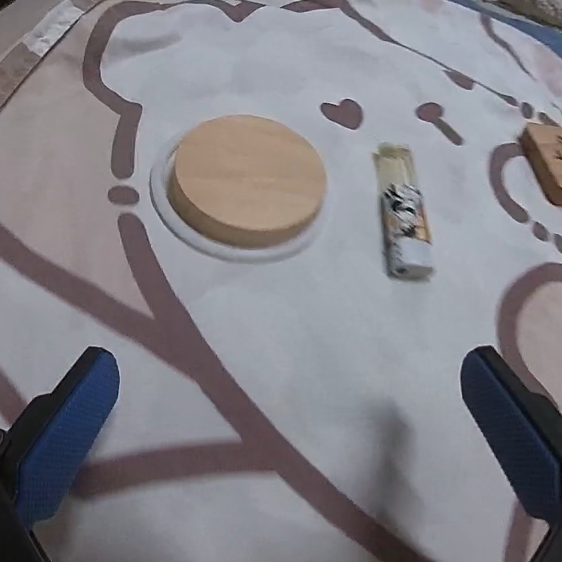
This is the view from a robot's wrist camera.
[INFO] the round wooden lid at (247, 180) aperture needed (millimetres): 65
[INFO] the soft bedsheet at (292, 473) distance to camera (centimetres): 11.7
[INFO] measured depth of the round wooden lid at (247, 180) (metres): 0.170
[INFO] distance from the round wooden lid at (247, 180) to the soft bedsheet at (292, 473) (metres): 0.114
